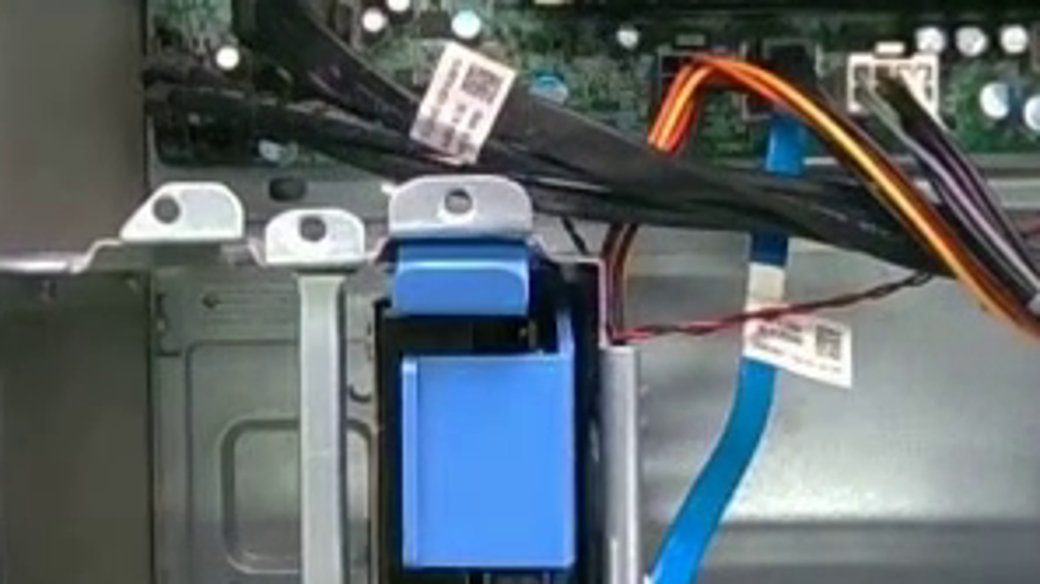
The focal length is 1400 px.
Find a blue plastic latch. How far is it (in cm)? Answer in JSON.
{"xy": [484, 414], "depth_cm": 17.1}
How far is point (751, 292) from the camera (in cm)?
26.4
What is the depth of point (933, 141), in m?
0.26
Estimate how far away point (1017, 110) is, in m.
0.30
